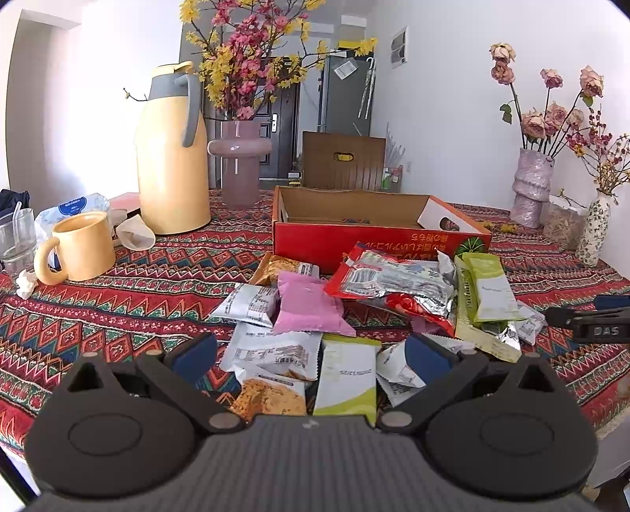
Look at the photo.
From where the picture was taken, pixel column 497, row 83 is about 36 inches away.
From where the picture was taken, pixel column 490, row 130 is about 42 inches away.
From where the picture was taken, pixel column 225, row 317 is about 11 inches away.
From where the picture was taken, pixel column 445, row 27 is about 48 inches away.
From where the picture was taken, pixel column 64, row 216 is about 14 inches away.
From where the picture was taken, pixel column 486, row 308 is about 10 inches away.
